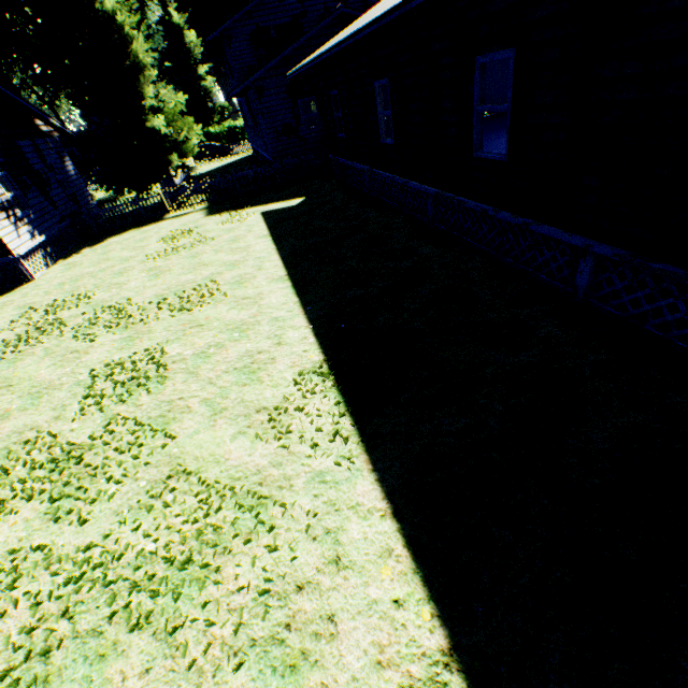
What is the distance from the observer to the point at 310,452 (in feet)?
14.4

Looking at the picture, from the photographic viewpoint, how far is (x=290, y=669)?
2.75 meters

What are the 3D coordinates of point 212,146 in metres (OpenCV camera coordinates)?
(-14.79, -22.15, 38.62)

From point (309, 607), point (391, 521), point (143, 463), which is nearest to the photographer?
point (309, 607)

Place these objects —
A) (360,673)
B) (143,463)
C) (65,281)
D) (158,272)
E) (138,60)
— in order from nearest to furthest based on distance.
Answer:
(360,673)
(143,463)
(158,272)
(65,281)
(138,60)

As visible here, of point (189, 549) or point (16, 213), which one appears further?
point (16, 213)

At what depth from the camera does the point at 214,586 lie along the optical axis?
3.34m

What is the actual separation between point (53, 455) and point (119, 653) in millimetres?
3455

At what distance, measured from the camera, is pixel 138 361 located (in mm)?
6980

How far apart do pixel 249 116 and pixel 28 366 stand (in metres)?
24.4

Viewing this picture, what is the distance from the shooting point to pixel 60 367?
292 inches

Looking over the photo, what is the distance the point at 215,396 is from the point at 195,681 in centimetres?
352

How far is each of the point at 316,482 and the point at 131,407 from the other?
3765mm

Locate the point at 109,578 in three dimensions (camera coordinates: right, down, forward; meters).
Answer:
(-2.46, 2.46, 3.60)

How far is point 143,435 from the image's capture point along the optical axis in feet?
17.1

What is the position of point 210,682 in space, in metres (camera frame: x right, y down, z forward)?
(-1.08, 2.73, 2.78)

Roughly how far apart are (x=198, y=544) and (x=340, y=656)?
5.85 feet

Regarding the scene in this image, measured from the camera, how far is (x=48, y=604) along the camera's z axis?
11.5ft

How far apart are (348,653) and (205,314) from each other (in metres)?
7.03

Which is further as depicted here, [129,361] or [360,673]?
[129,361]

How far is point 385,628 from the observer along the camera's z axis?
2836mm

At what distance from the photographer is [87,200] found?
19797mm

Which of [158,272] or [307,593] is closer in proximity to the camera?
[307,593]
